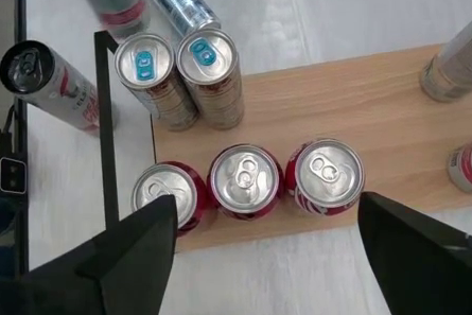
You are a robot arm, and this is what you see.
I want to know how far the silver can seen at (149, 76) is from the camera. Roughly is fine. 11 inches
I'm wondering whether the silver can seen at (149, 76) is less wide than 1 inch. no
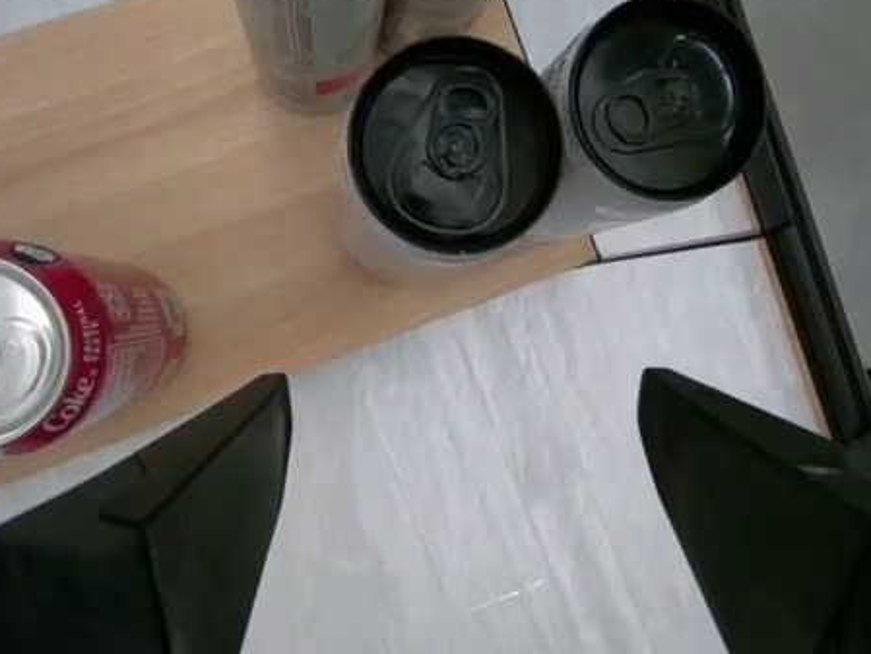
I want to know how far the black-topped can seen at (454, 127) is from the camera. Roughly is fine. 6 inches
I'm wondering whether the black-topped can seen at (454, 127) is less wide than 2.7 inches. yes
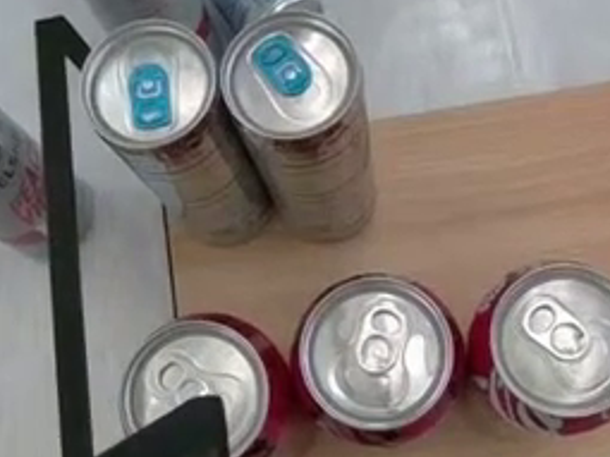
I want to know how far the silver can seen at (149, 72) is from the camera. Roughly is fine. 11 inches
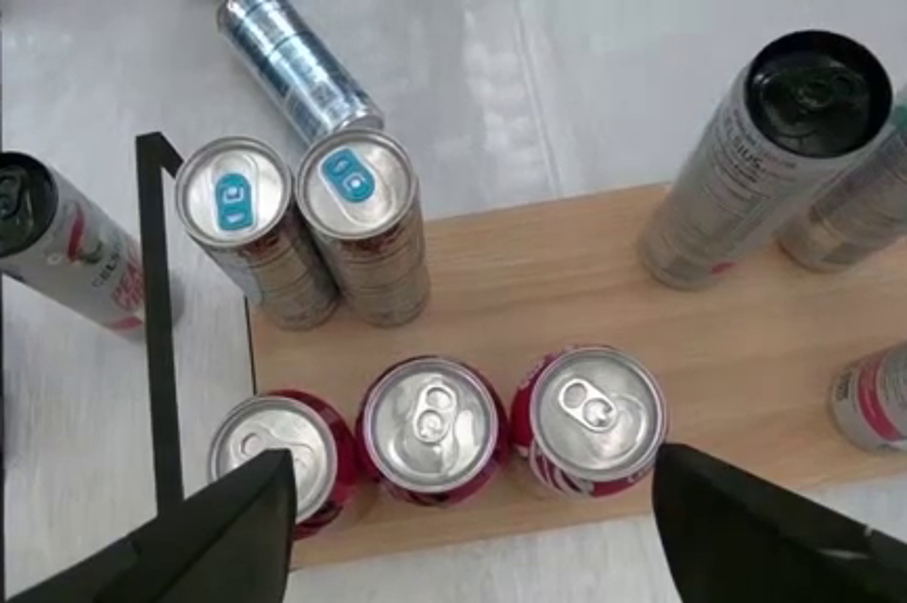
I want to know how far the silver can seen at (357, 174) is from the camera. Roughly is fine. 11 inches
